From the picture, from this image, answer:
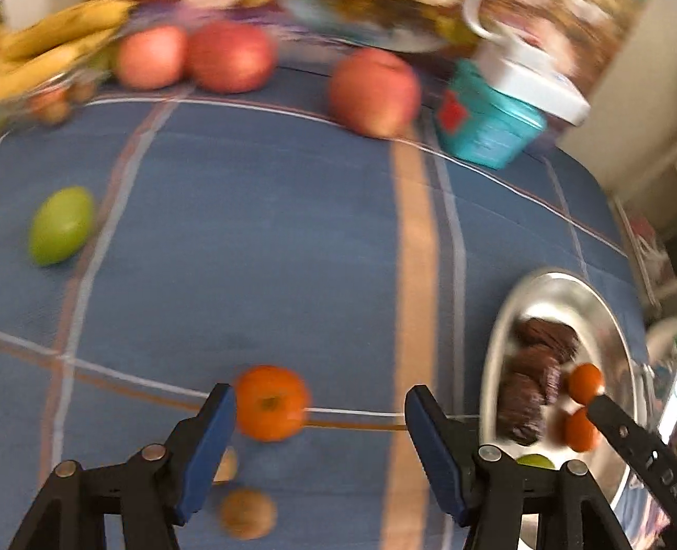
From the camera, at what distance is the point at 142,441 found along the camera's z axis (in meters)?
0.122

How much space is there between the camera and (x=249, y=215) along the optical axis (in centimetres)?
18.6

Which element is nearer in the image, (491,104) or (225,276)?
(225,276)

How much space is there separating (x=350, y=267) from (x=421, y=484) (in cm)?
13.6

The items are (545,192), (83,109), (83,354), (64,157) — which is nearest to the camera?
(83,354)

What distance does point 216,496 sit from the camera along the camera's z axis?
0.122 meters

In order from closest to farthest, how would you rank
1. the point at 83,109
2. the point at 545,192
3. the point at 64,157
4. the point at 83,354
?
the point at 83,354 < the point at 64,157 < the point at 83,109 < the point at 545,192

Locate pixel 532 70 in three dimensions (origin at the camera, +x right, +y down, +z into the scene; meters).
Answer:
(0.160, -0.170, 0.188)

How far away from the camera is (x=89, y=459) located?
10.7cm

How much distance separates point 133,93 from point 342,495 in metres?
0.342

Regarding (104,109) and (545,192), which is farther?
(545,192)

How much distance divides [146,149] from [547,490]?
0.273 meters

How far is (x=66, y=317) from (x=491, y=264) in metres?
0.285

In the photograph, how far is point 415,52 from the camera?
25.6 cm

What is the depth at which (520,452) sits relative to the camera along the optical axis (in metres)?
0.174

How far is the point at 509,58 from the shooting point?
182 mm

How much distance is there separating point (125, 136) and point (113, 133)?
0.047 ft

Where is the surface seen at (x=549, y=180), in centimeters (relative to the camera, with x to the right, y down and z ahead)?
(26.6, -12.4, 32.9)

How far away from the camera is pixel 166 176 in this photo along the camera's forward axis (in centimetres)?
18.3

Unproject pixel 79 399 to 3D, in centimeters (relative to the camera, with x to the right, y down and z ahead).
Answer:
(-13.5, 6.2, 11.8)

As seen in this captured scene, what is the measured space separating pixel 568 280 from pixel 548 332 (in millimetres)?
51

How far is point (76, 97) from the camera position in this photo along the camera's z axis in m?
0.183

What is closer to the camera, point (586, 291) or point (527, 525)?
point (527, 525)
